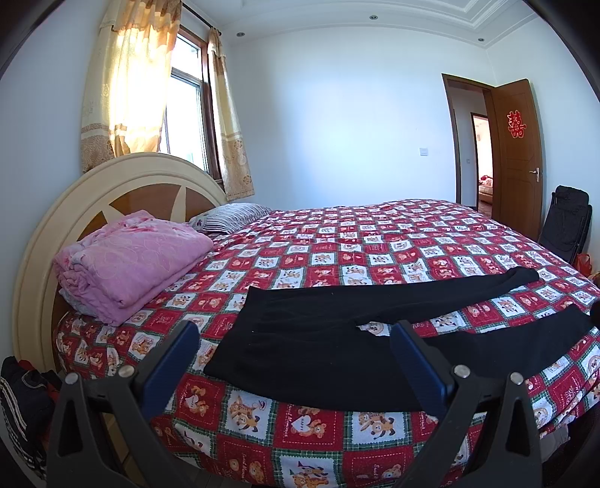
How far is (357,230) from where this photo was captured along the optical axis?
1.012 metres

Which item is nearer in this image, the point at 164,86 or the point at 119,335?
the point at 119,335

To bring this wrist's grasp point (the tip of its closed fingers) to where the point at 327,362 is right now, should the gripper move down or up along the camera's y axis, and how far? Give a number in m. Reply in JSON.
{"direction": "down", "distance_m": 0.140}

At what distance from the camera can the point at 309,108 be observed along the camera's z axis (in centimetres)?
216.6

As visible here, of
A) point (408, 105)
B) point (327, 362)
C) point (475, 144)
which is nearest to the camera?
point (327, 362)

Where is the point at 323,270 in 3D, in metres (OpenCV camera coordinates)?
(0.091, 0.042, 0.689)

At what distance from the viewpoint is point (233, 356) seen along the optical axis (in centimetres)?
37.9

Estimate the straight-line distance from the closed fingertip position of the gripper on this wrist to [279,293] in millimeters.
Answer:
439

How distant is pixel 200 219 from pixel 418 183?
90.15 inches

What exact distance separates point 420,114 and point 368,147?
798 millimetres

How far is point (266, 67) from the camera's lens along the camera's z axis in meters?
2.019

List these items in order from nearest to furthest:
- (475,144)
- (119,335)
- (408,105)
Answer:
(119,335)
(408,105)
(475,144)

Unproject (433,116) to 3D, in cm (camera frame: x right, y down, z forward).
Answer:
(161.7, -160.1, 190.5)

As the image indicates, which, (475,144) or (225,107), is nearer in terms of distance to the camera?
(225,107)

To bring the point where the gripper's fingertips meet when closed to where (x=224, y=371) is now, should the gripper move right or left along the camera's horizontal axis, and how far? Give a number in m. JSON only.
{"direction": "left", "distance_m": 0.118}

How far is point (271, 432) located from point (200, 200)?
5.105 feet

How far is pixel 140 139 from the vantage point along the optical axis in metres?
0.952

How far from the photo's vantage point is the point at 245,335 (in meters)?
0.430

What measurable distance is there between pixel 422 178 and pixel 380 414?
263.4 cm

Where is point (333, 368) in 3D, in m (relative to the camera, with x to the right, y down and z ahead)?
(0.065, 0.179, 0.333)

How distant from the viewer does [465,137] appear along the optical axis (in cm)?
300.3

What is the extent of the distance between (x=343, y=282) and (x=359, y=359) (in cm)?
28.1

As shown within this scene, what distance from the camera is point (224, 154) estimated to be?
181.1cm

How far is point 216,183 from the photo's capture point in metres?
1.867

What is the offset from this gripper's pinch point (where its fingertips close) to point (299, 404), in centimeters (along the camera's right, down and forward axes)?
(0.9, 18.3, 15.7)

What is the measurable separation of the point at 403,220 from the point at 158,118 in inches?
61.23
